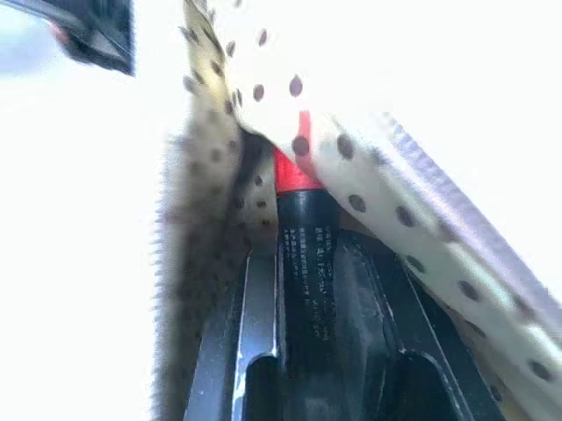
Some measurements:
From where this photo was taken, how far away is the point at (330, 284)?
approx. 8.1 cm
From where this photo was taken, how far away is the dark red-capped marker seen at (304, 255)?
approx. 8.2 cm
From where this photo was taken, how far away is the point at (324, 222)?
approx. 8.2 cm
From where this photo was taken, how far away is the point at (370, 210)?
approx. 6.7 cm
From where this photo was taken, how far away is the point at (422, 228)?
approx. 6.6 cm
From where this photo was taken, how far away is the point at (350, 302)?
approx. 6.8 cm
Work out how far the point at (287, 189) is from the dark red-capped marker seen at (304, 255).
approx. 1.6 cm
